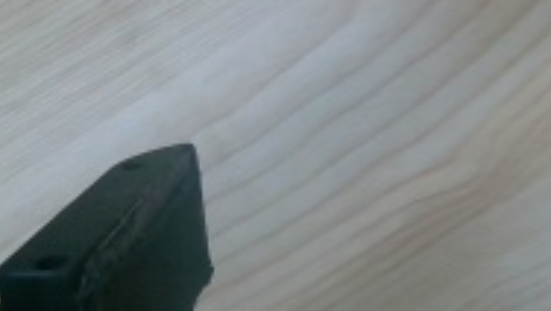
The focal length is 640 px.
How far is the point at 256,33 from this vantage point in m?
0.20

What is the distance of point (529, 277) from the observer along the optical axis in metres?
0.17

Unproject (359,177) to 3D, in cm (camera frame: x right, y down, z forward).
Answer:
(2.5, 0.6, 18.5)

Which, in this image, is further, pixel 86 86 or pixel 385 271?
pixel 86 86

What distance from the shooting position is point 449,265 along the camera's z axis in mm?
174

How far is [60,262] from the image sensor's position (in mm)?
76

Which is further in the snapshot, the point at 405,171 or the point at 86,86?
the point at 86,86

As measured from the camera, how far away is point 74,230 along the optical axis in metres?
0.08

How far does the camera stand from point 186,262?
9.8 centimetres

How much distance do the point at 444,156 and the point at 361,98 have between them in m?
0.03

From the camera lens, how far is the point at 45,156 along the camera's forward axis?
204mm

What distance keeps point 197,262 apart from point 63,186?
11.0 centimetres

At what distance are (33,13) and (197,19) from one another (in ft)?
0.17

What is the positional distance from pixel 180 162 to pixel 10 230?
0.389 feet

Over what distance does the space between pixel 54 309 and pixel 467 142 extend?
5.38 inches

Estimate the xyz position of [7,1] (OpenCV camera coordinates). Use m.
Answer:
(-0.081, -0.047, 0.220)

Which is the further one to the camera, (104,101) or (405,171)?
(104,101)

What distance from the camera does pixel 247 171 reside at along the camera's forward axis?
192mm

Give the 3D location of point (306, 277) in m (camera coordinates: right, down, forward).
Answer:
(0.009, 0.035, 0.181)

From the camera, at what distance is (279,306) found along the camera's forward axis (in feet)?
0.59

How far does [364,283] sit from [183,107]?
7.6cm
